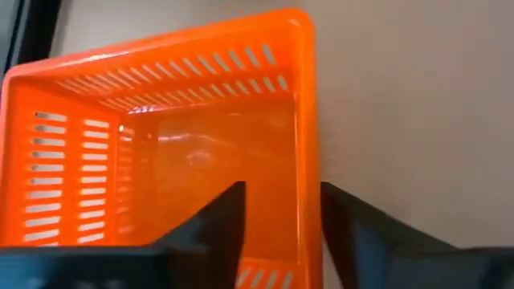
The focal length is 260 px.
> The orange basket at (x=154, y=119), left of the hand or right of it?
Should be left.
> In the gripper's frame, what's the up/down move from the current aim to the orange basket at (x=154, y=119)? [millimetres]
11 millimetres up relative to the gripper axis.
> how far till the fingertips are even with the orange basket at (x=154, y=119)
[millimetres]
85 millimetres along the approach axis.
